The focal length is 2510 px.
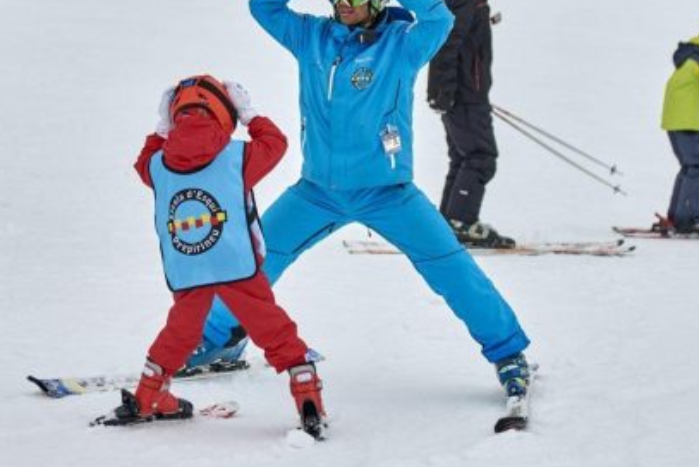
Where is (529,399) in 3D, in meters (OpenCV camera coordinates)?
(0.72, 0.66, 10.02)

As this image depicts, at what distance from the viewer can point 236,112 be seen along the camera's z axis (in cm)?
932

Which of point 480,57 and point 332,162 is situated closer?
point 332,162

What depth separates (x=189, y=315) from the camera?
924cm

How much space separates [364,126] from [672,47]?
1149 inches

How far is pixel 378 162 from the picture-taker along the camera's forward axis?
993 centimetres

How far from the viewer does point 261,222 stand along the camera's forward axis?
412 inches

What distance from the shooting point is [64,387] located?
33.5 feet

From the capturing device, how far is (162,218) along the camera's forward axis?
920 cm

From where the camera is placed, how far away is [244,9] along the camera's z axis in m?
35.3

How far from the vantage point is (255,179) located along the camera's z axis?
9199 millimetres

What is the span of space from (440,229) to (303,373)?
1166 mm

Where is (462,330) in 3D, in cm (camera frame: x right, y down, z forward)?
(58, 49, 1273)

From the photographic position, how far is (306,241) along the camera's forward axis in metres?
10.4

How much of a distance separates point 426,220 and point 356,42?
771mm

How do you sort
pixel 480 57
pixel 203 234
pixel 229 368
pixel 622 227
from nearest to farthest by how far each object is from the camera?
1. pixel 203 234
2. pixel 229 368
3. pixel 480 57
4. pixel 622 227

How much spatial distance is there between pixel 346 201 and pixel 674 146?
9165 mm

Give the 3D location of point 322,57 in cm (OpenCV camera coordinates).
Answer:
(-11, -71, 1007)

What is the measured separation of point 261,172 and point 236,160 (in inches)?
5.4

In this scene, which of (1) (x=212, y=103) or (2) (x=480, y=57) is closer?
(1) (x=212, y=103)

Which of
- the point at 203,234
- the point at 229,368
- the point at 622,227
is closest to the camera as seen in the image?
the point at 203,234

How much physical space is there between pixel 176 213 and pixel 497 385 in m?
2.21

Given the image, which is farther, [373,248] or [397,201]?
[373,248]
